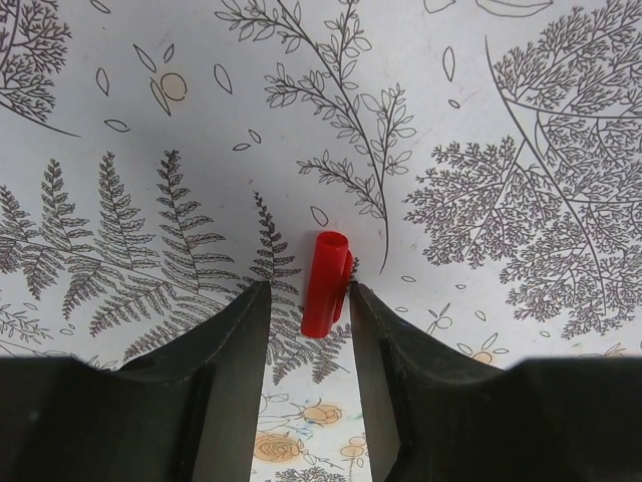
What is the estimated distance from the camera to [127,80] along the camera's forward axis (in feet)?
0.357

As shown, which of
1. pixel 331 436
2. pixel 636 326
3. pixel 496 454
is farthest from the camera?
pixel 331 436

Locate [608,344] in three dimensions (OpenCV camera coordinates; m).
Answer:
(0.131, 0.044, 0.172)

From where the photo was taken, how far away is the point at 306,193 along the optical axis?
129 millimetres

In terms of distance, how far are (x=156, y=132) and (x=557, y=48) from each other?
0.115 metres

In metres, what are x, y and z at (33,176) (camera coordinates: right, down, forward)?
(-0.089, -0.022, 0.123)

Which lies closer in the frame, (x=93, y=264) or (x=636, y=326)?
(x=93, y=264)

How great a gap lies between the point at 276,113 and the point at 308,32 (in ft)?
0.076

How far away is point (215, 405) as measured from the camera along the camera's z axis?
0.066m

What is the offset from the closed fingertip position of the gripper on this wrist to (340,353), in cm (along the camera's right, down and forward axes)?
(1.3, 3.0, 2.2)

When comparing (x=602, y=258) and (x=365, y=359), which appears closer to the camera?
(x=365, y=359)

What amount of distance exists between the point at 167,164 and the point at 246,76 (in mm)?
37

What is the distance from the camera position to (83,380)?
0.111 feet

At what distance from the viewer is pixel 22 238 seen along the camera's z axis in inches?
5.35

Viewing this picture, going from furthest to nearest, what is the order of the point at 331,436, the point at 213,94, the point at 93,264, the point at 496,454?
1. the point at 331,436
2. the point at 93,264
3. the point at 213,94
4. the point at 496,454

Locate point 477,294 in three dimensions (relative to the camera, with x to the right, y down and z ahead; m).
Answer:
(0.065, 0.020, 0.154)

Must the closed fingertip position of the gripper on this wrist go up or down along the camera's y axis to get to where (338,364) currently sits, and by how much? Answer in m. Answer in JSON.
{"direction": "down", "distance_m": 0.035}

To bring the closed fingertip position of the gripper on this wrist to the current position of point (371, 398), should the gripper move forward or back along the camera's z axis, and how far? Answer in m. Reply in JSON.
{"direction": "back", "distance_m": 0.053}

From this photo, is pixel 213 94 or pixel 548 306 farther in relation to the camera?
pixel 548 306

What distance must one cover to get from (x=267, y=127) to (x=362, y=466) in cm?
19.9

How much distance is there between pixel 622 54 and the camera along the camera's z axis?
0.107m

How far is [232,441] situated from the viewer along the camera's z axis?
81mm

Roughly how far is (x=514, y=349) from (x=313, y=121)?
0.134 m

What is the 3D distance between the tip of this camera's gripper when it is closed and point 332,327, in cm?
2.3

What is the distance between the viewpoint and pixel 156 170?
123mm

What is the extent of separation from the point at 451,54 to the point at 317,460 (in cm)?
21.0

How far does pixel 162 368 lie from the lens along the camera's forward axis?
72mm
